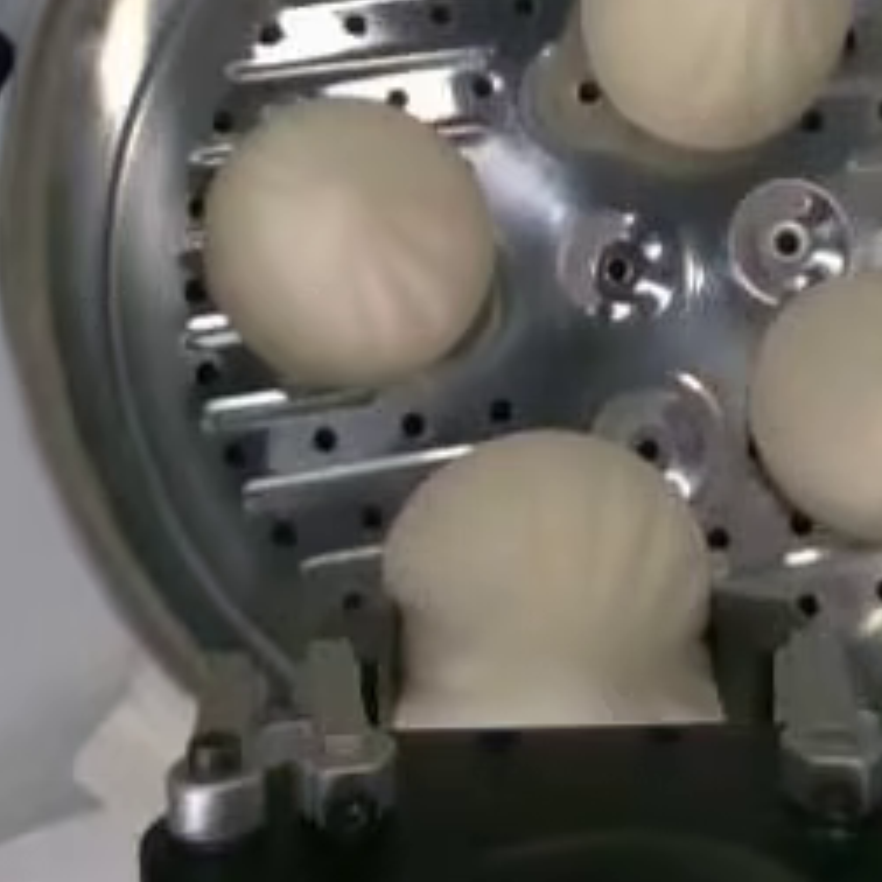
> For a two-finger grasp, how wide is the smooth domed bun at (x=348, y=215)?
~7.0 cm
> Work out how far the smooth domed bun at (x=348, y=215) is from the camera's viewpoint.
~27.4 cm
